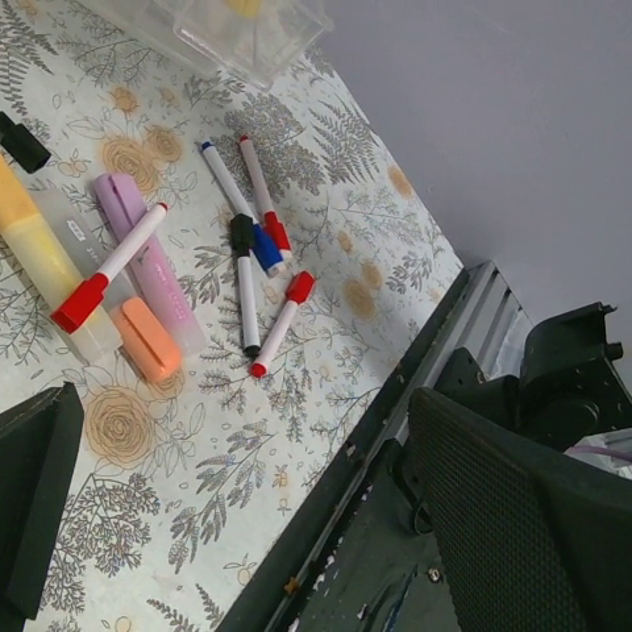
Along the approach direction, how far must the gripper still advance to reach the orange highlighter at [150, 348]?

9.9 cm

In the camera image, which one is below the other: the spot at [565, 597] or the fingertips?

The spot at [565, 597]

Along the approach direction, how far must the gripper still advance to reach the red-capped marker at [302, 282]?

21.0 cm

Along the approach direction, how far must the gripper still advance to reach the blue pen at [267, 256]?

21.6 cm

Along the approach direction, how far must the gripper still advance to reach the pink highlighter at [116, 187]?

18.7 cm

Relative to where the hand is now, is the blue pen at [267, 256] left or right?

Right

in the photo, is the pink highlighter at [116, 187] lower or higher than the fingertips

Higher

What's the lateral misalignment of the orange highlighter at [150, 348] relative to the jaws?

4.9 cm to the left

